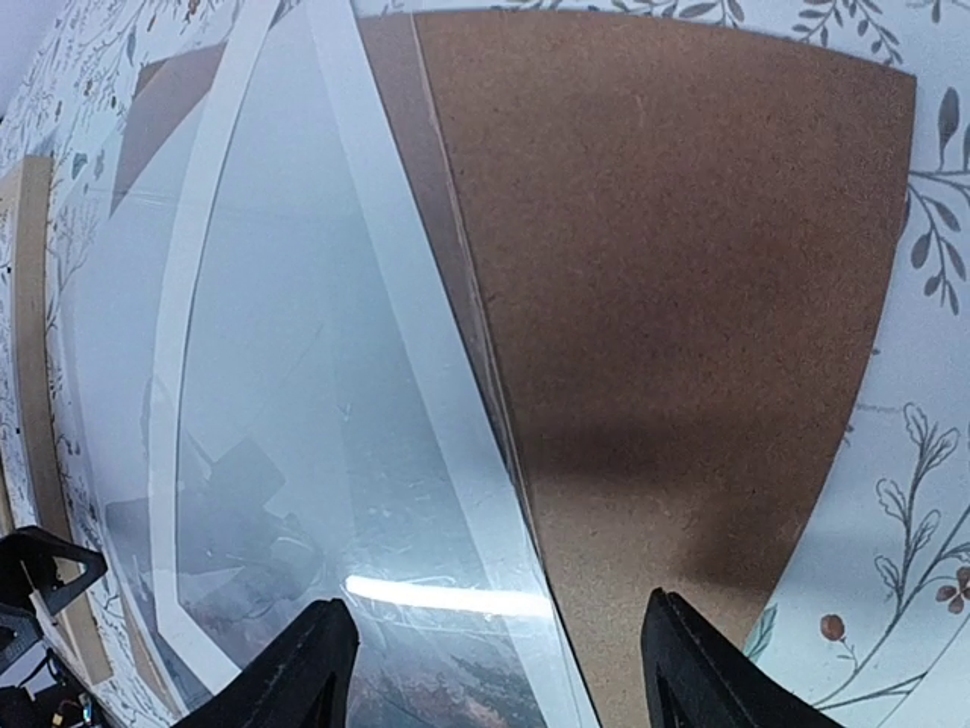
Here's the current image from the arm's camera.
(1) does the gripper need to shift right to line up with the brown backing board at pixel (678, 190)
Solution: Yes.
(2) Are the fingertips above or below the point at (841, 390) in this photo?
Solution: Below.
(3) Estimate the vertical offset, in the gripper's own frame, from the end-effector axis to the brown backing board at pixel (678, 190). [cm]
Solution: Up: 7.7 cm.
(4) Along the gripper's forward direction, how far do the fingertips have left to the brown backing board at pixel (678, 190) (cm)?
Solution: 4.1 cm.
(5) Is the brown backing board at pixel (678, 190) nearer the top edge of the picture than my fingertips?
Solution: Yes.
